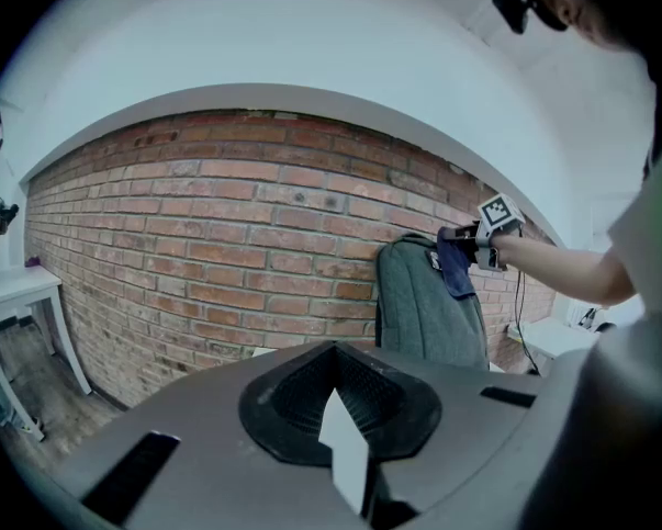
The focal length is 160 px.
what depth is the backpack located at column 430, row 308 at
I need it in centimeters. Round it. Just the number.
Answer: 28
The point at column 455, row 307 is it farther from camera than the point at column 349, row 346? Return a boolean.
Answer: true
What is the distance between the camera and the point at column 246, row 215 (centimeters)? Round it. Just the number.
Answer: 39
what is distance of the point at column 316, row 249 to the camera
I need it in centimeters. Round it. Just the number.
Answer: 43
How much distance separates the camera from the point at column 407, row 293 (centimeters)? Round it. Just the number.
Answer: 30
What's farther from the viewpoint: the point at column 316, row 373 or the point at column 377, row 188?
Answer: point at column 377, row 188
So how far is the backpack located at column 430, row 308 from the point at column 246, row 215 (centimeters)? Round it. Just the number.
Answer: 47
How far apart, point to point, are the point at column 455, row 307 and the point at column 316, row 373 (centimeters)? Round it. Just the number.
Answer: 33
